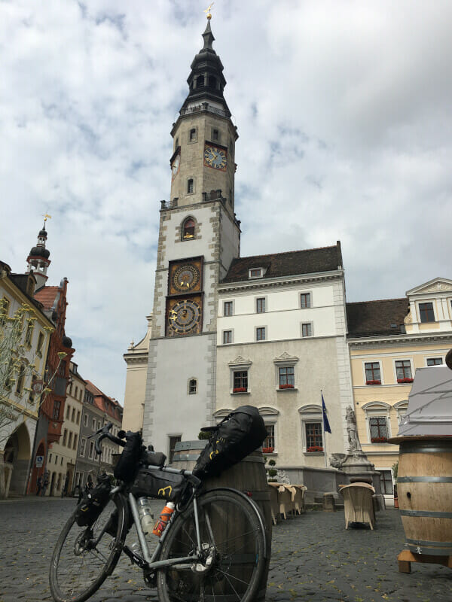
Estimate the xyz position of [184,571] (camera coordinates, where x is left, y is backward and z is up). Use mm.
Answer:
(328, -3934, -2124)

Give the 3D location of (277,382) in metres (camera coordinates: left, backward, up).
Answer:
(-3.54, -34.44, -5.61)

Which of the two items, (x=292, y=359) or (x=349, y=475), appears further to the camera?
(x=292, y=359)

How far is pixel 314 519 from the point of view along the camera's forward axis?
52.2ft

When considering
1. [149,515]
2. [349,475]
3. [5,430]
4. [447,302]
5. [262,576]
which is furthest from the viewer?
[447,302]

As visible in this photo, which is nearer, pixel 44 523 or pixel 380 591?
pixel 380 591

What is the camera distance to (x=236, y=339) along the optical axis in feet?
120

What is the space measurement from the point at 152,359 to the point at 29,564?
105 feet

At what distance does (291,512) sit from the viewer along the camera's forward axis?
17344mm

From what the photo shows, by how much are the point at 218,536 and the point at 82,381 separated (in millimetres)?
60031

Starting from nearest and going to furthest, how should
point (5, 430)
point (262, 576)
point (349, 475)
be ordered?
point (262, 576) → point (349, 475) → point (5, 430)

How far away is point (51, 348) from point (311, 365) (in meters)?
18.3

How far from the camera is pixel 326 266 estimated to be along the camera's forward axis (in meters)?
37.6

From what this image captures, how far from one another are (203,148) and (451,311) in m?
24.5

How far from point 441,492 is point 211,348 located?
31.4 m

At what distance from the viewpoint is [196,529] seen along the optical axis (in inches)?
153

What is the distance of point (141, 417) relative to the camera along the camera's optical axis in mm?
41500

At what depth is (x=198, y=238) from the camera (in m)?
40.9

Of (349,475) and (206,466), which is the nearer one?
(206,466)

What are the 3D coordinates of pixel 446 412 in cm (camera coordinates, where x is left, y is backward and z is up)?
(-327, -744, -166)

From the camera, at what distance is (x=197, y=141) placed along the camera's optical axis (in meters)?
44.4

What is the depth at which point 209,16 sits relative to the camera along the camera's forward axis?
2196 inches

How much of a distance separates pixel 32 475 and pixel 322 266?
2503 centimetres
